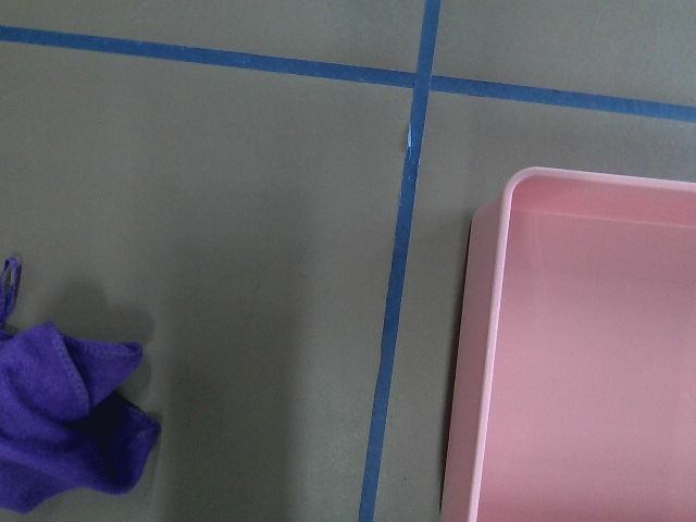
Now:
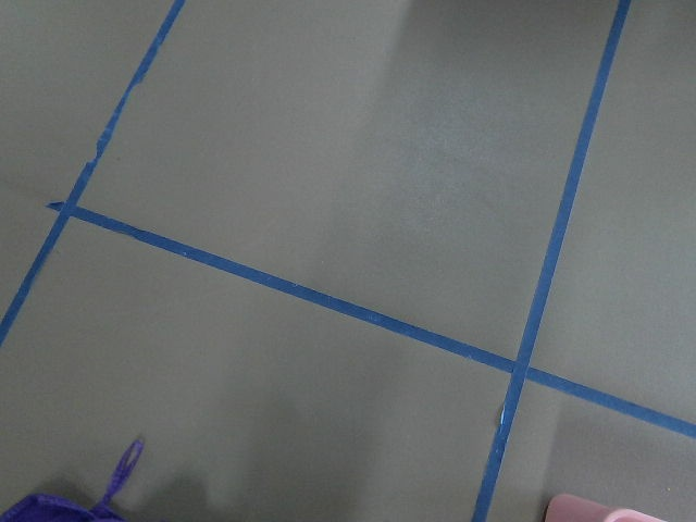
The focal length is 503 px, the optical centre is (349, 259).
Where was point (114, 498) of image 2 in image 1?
[8, 321]
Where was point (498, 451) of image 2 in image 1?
[410, 177]
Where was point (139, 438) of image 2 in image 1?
[13, 255]
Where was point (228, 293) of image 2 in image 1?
[63, 70]
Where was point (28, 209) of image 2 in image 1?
out of view
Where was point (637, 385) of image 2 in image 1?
[559, 68]
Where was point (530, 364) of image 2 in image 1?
[433, 73]
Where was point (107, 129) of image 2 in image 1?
out of view
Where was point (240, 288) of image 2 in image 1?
[76, 62]
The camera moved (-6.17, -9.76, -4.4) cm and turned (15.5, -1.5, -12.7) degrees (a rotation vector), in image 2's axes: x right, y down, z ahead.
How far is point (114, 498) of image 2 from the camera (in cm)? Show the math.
In image 1: (8, 321)
Lens distortion: small
Without the rotation = (8, 321) rotated by (-15.5, 1.5, 12.7) degrees = (-11, 383)
Shift in x = -11 − 114 = -125 px
Pixels from centre = -11 − 349 = -360 px
Depth = (focal length × move right − pixels from centre × move ahead) ÷ shift = (503 × (-6.17) − (-360) × (-4.4)) ÷ (-125) = (-3103.51 − 1584) ÷ (-125) = -4687.51 ÷ (-125) = 37.5 cm
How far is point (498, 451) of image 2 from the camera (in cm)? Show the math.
In image 1: (410, 177)
Lens distortion: small
Without the rotation = (410, 177) rotated by (-15.5, 1.5, 12.7) degrees = (425, 330)
Shift in y = 330 − 451 = -121 px
Pixels from centre = 330 − 259 = 71 px
Depth = (focal length × move down − pixels from centre × move ahead) ÷ shift = (503 × (-9.76) − 71 × (-4.4)) ÷ (-121) = (-4909.28 − (-312.4)) ÷ (-121) = -4596.88 ÷ (-121) = 38.0 cm
